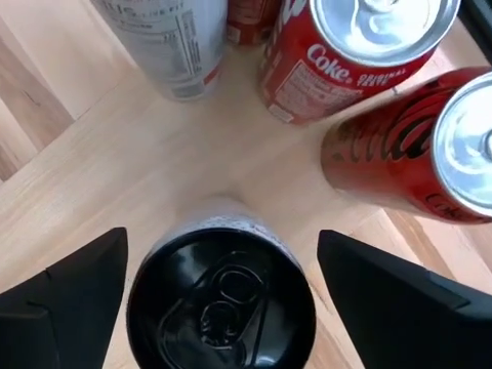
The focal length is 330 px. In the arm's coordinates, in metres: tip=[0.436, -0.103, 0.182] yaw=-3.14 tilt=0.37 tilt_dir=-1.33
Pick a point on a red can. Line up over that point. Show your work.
Red can: pixel (256, 16)
Where the gripper would land: (232, 241)
Offset right in the image: about 0.013 m
Offset up in the image: about 0.116 m
Image right, in the arm's axes = (cos(yaw), sin(yaw)) = (cos(-3.14), sin(-3.14)) = (-1.000, -0.002)
Image up, in the arm's axes = (-sin(yaw), cos(yaw)) = (0.002, -1.000)
Move = offset right * image right + offset up * image up = 0.013 * (-1.000, -0.002) + 0.116 * (0.002, -1.000) = (-0.013, -0.116) m
Target = tip + move = (0.436, -0.103) + (-0.013, -0.116) = (0.423, -0.219) m
Length of the move = sqrt((-0.013)^2 + (-0.116)^2) = 0.117 m
Lined up before the move (within 0.02 m)? 0.117 >= 0.02, so no
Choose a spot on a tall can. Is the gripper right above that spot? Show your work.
Tall can: pixel (422, 155)
Where the gripper would land: (232, 241)
Offset right in the image: about 0.073 m
Offset up in the image: about 0.031 m
Image right, in the arm's axes = (cos(yaw), sin(yaw)) = (cos(-3.14), sin(-3.14)) = (-1.000, -0.002)
Image up, in the arm's axes = (-sin(yaw), cos(yaw)) = (0.002, -1.000)
Move = offset right * image right + offset up * image up = 0.073 * (-1.000, -0.002) + 0.031 * (0.002, -1.000) = (-0.073, -0.031) m
Target = tip + move = (0.436, -0.103) + (-0.073, -0.031) = (0.363, -0.134) m
Length of the move = sqrt((-0.073)^2 + (-0.031)^2) = 0.079 m
Lined up (within 0.02 m)? 0.079 >= 0.02, so no
